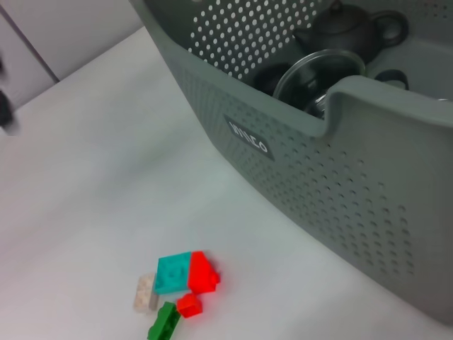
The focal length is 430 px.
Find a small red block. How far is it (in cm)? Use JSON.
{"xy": [189, 306], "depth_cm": 32.8}
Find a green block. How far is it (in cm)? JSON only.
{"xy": [163, 329], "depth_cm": 32.4}
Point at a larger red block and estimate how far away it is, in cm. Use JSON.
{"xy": [203, 278], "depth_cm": 34.0}
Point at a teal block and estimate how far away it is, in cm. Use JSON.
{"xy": [172, 276], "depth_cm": 35.8}
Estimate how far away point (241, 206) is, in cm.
39.2
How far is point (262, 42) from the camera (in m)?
0.470
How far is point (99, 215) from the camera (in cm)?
45.9
